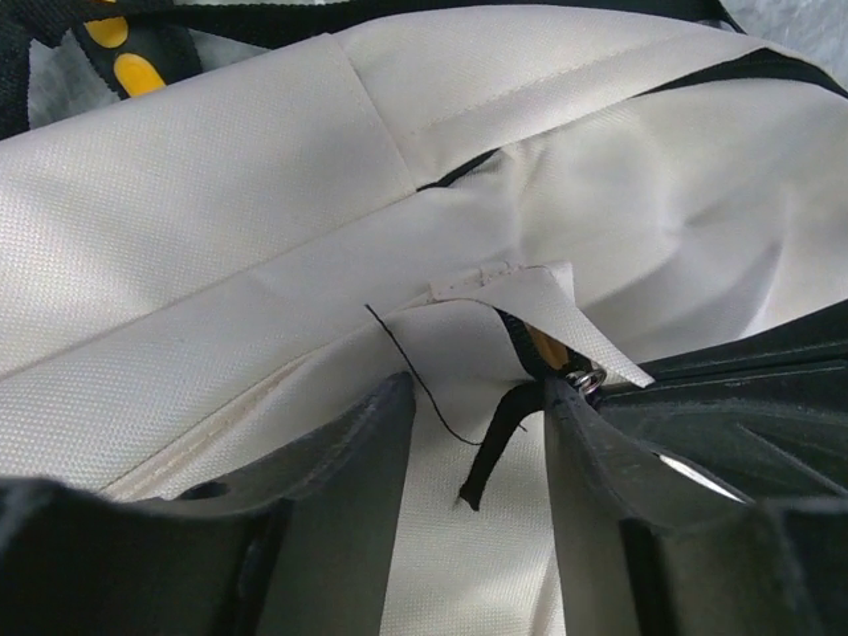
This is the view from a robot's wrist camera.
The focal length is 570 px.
Question: Along the gripper's pointing direction, how far is the fingertip plane from the bag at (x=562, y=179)? Round it.
Answer: 7 cm

Question: You're trying to reach the bag. Move left or right?
Answer: Right

